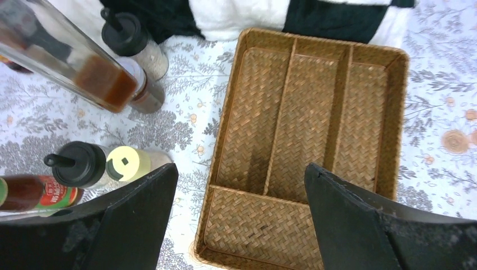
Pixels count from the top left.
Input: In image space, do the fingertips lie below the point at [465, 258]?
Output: No.
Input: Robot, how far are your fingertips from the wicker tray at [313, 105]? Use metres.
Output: Around 0.298m to the wicker tray at [313, 105].
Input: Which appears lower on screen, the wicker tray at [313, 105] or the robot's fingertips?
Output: The robot's fingertips are lower in the image.
